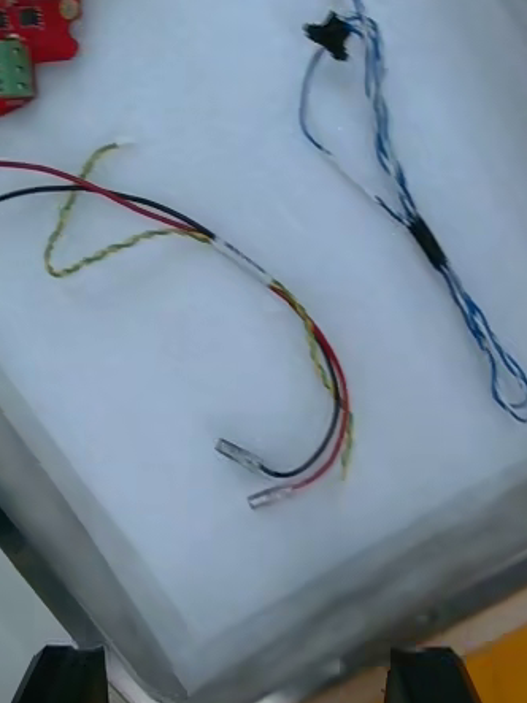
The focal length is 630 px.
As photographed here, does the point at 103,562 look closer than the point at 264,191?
No

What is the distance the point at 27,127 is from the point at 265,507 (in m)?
0.16

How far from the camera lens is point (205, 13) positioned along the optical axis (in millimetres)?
203

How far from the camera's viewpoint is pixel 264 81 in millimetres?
206

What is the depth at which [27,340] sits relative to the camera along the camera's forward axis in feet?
0.74

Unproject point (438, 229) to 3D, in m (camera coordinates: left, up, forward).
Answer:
(-0.058, 0.041, 0.211)

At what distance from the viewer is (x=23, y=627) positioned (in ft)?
0.84

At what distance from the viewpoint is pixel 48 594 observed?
21.6 centimetres

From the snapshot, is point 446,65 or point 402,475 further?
point 402,475

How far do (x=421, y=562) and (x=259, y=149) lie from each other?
156mm

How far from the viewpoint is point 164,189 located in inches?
8.42

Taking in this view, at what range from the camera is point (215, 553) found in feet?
0.78

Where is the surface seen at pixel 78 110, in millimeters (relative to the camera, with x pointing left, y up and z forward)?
(62, 81, 211)

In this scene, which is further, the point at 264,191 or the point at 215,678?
the point at 215,678

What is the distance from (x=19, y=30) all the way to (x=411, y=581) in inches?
9.01

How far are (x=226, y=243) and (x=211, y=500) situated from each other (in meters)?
0.10

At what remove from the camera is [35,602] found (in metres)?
0.26

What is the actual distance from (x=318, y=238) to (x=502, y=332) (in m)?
0.07

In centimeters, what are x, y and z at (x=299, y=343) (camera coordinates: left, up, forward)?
(-1.2, 0.3, 22.1)

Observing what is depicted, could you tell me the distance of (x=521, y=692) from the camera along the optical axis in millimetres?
207

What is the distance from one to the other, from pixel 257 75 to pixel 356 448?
13.2 cm
